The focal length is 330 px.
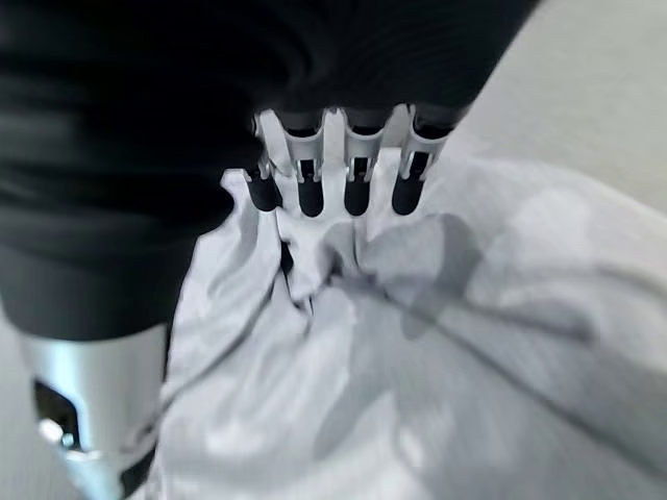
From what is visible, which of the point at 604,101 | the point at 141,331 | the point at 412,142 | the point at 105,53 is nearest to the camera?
the point at 105,53

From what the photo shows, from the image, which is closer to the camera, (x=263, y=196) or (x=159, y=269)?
(x=159, y=269)

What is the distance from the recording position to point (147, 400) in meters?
0.068

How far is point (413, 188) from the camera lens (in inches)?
6.16

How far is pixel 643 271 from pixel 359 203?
6.36 inches

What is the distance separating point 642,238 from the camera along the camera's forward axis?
18.8cm

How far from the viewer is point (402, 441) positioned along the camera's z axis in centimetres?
18.6

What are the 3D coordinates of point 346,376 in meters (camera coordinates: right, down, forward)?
(0.019, 0.074, 0.219)

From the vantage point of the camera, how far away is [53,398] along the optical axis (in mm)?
60

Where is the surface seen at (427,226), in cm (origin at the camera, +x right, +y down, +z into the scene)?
(7.9, -2.8, 23.6)

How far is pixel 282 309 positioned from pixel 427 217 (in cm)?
12.9

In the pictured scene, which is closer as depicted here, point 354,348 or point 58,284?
point 58,284

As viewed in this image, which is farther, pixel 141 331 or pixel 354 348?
pixel 354 348

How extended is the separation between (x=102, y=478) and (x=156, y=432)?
1.2 centimetres

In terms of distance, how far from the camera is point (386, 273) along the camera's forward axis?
0.241m

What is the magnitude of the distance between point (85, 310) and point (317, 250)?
20.3 centimetres

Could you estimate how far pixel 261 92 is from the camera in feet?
0.187

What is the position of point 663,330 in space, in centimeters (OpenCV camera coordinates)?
(17.7, 3.3, 16.6)

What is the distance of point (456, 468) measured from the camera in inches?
6.70

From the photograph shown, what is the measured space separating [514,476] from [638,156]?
204 mm

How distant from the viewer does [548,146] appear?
0.741ft

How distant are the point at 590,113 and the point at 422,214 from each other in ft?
0.416

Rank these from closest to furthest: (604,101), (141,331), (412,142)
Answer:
(141,331)
(412,142)
(604,101)
